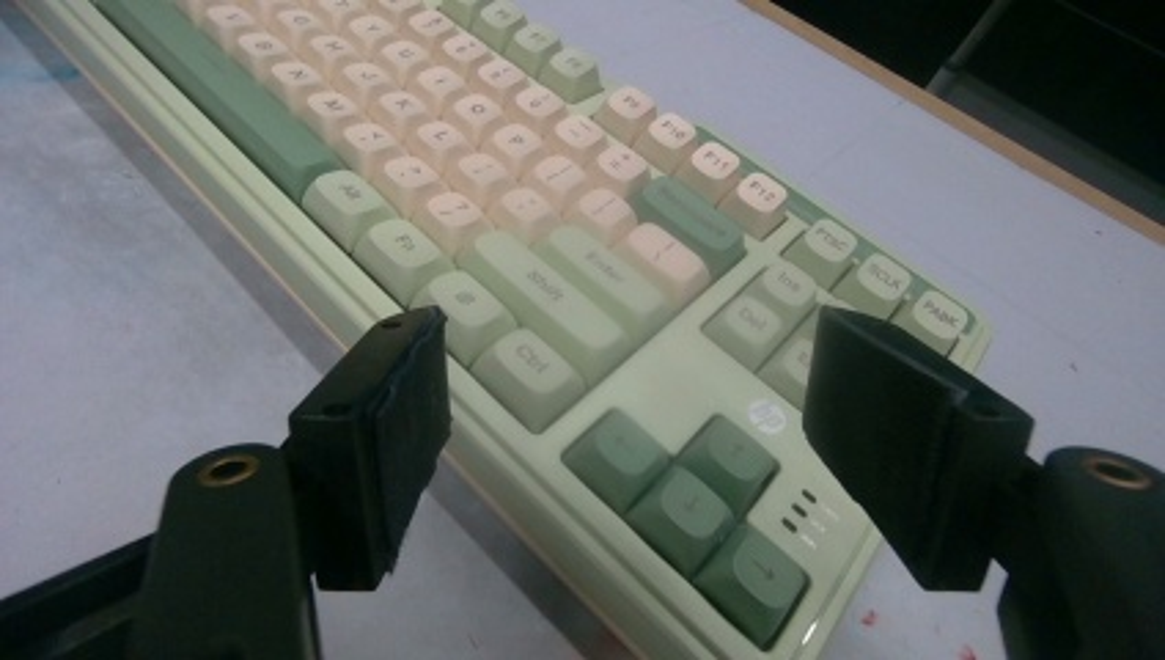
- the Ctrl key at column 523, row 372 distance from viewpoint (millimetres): 138
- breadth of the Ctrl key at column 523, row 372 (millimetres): 23
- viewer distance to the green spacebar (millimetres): 173
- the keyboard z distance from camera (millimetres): 182
